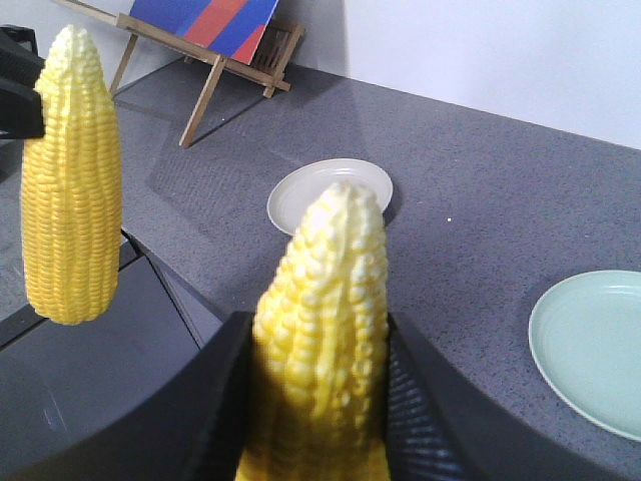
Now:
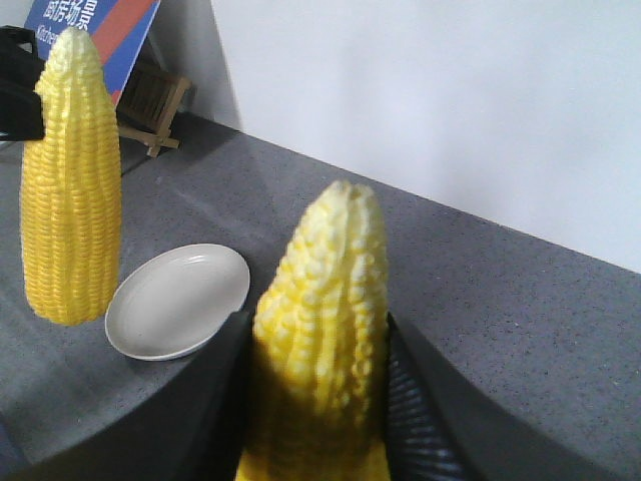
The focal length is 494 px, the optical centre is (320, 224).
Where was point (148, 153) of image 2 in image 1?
[264, 94]
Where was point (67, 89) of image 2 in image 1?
moved
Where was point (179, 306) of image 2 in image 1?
hidden
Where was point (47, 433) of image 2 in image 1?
[236, 288]
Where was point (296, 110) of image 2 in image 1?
[414, 50]
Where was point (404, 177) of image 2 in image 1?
[518, 106]
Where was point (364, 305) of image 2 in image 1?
moved
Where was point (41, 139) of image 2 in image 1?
moved
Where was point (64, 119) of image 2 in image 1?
moved
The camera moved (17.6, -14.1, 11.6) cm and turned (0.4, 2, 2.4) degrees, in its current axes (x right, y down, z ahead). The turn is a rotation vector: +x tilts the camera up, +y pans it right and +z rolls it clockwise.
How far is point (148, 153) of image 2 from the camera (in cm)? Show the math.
Same point in image 1: (264, 94)
Lens distortion: small
Corrected for the turn = (264, 94) rotated by (-0.4, -2, -2.4) degrees = (241, 100)
Shift in x = 241 - 148 = 93 px
Pixels from centre = 241 - 320 = -79 px
Depth = (focal length * move right - pixels from centre * move ahead) / shift = (494 * 17.6 - (-79) * 11.6) / 93 = (8694.4 - (-916.4)) / 93 = 9610.8 / 93 = 103.3 cm
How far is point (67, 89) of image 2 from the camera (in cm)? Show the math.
Same point in image 1: it moved, so can't triangulate
Depth by eye ≈ 24.4 cm
